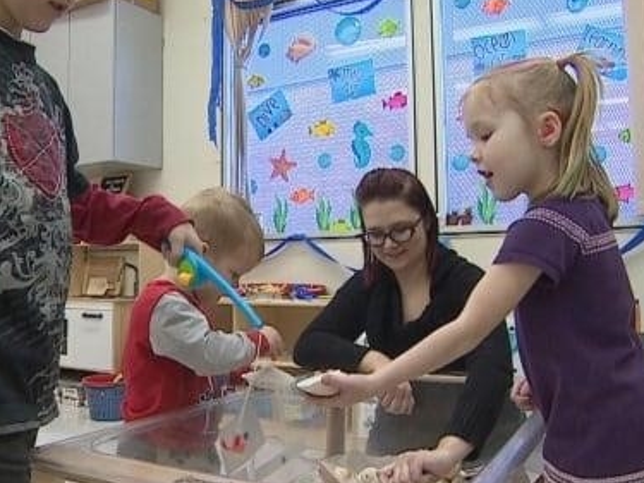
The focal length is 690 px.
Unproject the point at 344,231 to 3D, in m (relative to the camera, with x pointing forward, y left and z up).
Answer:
(3.09, -0.10, 0.05)

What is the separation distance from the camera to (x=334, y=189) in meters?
3.14

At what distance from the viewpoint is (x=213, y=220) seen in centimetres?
123

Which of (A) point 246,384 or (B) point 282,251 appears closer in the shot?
(A) point 246,384

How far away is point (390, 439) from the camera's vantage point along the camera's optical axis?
1.20 metres

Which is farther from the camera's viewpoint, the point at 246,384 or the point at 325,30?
the point at 325,30

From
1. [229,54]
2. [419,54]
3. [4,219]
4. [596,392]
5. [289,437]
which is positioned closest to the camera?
[4,219]

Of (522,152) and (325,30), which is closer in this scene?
(522,152)

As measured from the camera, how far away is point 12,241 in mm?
710

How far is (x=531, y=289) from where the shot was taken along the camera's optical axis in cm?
90

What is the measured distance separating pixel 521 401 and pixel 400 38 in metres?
2.21

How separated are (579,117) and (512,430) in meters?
0.46

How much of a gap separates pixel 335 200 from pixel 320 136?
31 cm

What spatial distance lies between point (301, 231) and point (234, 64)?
931mm

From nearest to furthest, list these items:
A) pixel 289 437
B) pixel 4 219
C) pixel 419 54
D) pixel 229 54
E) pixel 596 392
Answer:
1. pixel 4 219
2. pixel 596 392
3. pixel 289 437
4. pixel 419 54
5. pixel 229 54

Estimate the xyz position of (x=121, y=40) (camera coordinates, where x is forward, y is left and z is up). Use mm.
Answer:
(3512, 1020, 1023)

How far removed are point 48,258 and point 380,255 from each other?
2.37 ft

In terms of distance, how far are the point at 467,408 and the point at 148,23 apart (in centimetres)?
318

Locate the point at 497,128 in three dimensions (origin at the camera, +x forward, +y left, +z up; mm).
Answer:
(921, -237, 153)

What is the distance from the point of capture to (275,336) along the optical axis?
1.23m

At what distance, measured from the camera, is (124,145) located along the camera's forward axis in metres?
3.54

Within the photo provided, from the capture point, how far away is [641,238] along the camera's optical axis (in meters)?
2.40

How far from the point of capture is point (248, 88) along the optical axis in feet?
11.2
